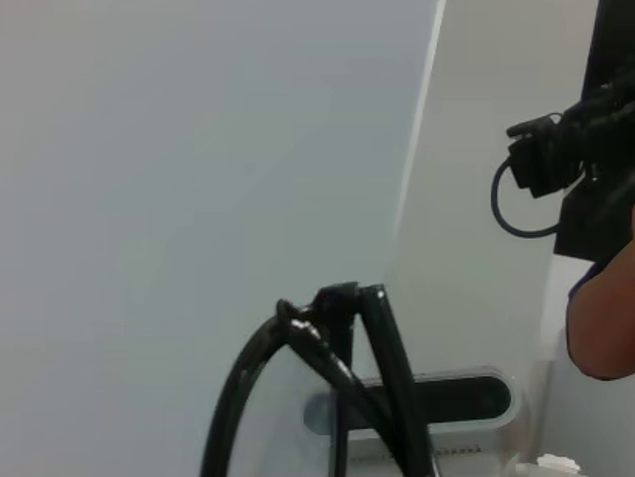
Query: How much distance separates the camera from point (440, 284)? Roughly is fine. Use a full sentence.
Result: Point (440, 284) lies at roughly 1.8 metres from the camera.
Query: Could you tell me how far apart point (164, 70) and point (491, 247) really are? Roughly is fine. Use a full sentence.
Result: The 3D distance between point (164, 70) and point (491, 247) comes to 1.1 metres.
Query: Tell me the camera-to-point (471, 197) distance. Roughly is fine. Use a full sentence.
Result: From where the picture was taken, point (471, 197) is about 1.8 metres away.
